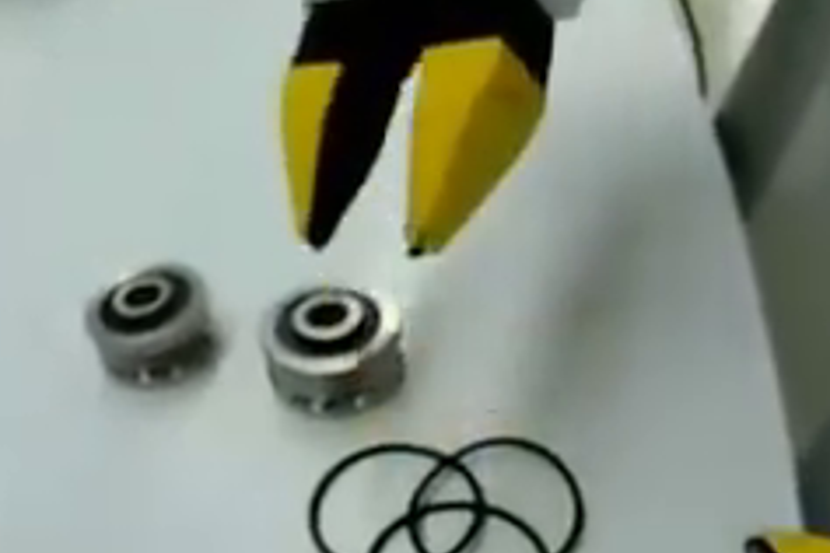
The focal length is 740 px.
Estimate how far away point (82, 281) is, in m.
0.27
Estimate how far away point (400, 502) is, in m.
0.18
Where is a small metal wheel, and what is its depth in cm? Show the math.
Pixel: (155, 330)
Edge pixels: (134, 273), (171, 383)
Apparent size = sqrt((171 - 134)^2 + (383 - 273)^2) = 116 px
Actual size ≈ 3.8 cm
Depth = focal length * actual size / apparent size = 740 * 3.8 / 116 = 24.2 cm
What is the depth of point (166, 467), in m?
0.20
